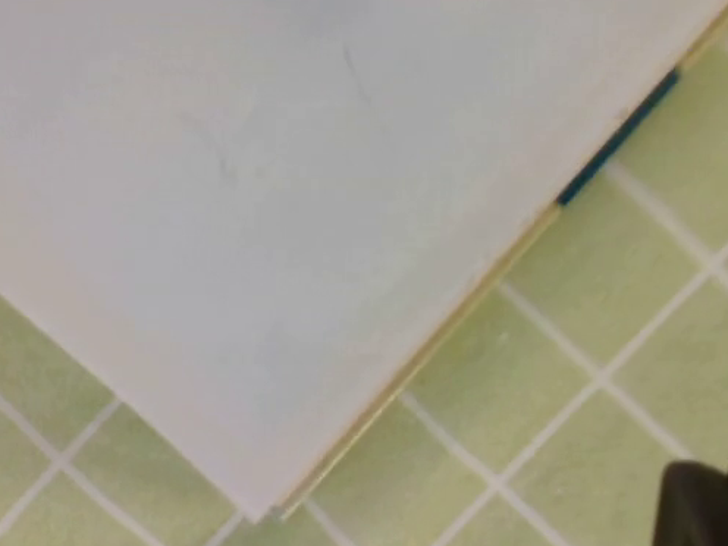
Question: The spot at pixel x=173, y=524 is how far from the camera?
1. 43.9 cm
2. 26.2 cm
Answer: 2

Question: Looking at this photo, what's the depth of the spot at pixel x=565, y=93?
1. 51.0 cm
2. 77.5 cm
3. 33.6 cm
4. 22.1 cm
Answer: 4

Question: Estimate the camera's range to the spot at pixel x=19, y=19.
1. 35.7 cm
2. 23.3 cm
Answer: 2

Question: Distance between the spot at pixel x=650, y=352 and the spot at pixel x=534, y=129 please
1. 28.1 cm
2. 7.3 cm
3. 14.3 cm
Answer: 2

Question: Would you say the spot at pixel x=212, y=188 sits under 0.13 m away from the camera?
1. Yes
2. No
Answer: 2

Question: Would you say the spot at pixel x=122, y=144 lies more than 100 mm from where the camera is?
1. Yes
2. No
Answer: 1

